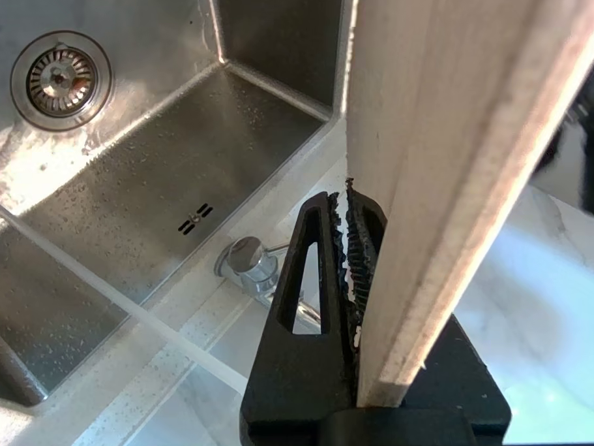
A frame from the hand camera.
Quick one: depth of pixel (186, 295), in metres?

0.503 metres

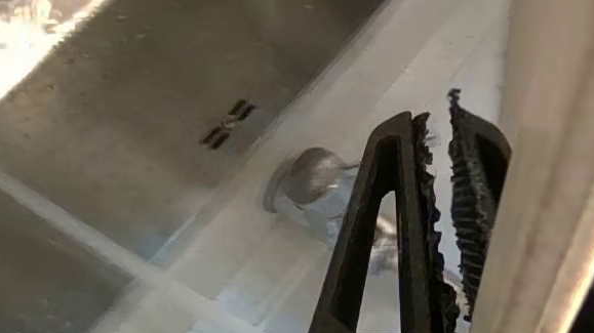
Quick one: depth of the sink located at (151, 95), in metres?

0.544 metres

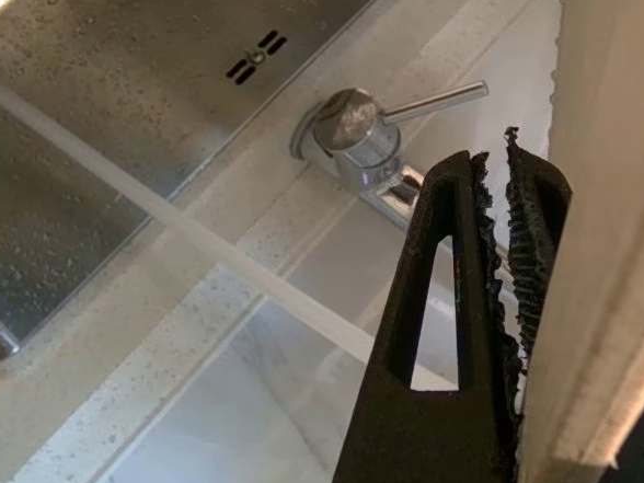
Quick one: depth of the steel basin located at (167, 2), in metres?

0.519 metres

